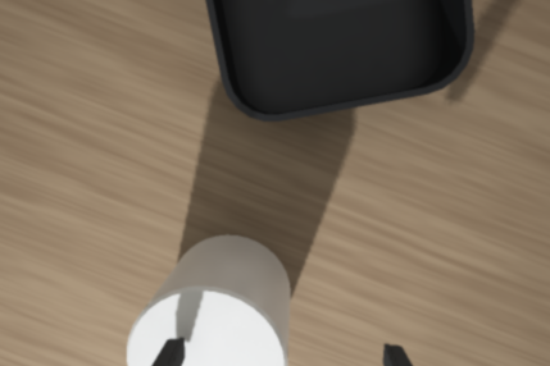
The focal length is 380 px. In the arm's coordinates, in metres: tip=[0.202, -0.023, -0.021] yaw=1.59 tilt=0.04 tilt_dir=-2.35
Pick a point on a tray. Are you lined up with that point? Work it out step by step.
Tray: pixel (336, 23)
Going straight down, the gripper lands at: (283, 345)
Gap right in the image ≈ 0.019 m
Gap up in the image ≈ 0.120 m
Image right, in the arm's axes = (cos(yaw), sin(yaw)) = (cos(1.59), sin(1.59)) = (-0.019, 1.000)
Image up, in the arm's axes = (-sin(yaw), cos(yaw)) = (-1.000, -0.019)
Move = gap right × image right + gap up × image up = 0.019 × (-0.019, 1.000) + 0.120 × (-1.000, -0.019) = (-0.120, 0.017) m
Goal = tip + move = (0.202, -0.023) + (-0.120, 0.017) = (0.082, -0.006) m
Distance to move = √((-0.120)² + 0.017²) = 0.121 m
Lined up (within 0.02 m)? 0.121 ≥ 0.02, so no
